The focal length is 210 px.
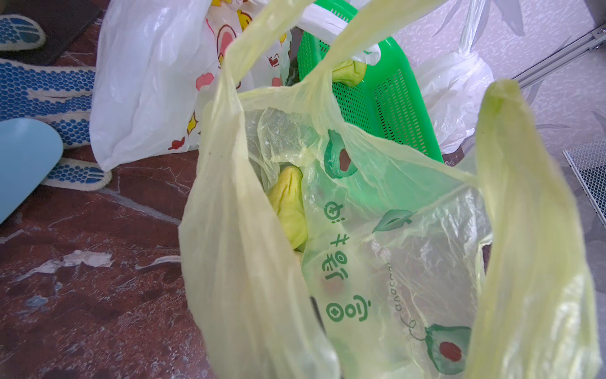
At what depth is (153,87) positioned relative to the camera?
162mm

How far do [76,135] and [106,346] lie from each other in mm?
176

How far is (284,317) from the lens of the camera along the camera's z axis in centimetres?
6.6

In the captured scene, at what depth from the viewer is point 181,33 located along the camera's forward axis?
0.502 feet

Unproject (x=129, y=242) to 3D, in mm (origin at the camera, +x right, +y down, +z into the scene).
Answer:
(-164, 48, 203)

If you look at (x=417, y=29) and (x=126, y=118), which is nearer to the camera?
(x=126, y=118)

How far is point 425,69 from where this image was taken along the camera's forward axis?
1.438ft

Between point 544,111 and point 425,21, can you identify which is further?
point 544,111

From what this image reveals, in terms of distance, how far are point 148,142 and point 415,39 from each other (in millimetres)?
658

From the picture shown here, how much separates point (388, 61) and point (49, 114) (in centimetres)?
55.1

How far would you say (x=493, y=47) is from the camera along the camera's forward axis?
1.937 ft

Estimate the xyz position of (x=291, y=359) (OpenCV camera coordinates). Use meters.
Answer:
(-0.003, 0.048, 0.063)

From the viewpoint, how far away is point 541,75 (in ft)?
2.096

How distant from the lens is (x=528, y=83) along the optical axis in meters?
0.661

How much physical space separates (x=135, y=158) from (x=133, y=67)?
0.234 ft

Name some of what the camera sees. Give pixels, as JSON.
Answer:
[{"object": "green pear", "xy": [291, 202]}, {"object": "bag", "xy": [360, 229]}]

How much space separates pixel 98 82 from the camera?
0.162 m
